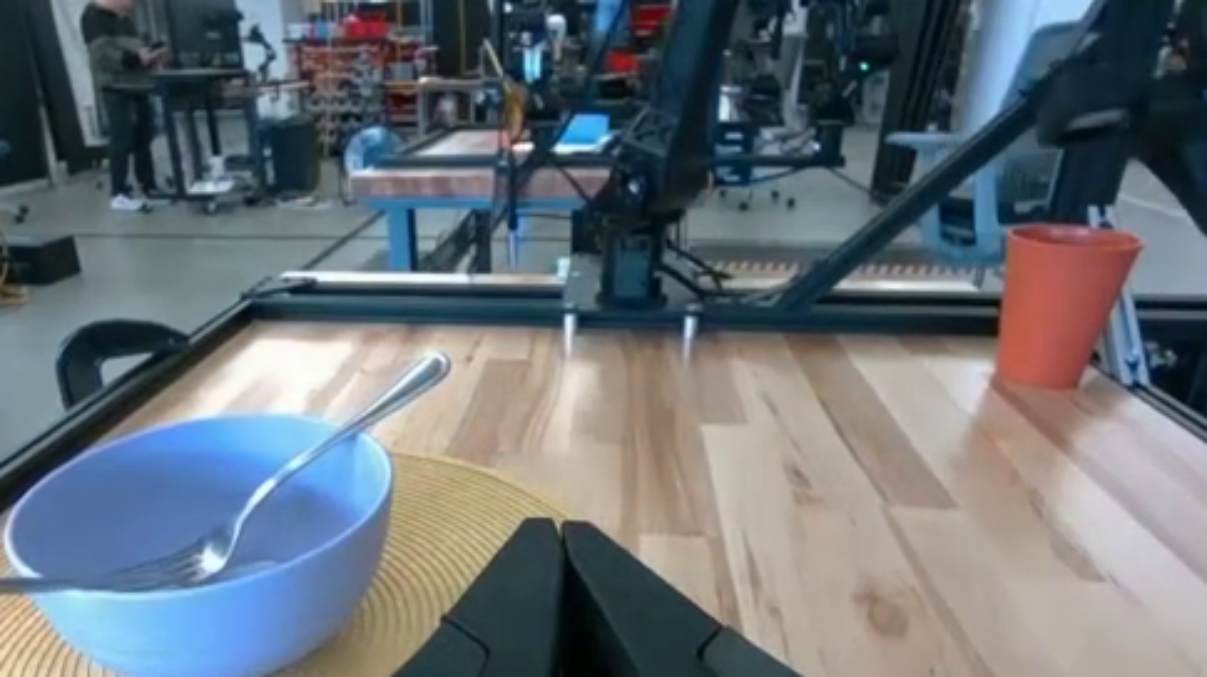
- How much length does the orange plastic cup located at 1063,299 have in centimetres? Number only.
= 13.4
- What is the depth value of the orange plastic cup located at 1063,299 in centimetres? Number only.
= 60.7
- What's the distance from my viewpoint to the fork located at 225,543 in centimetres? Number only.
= 38.1
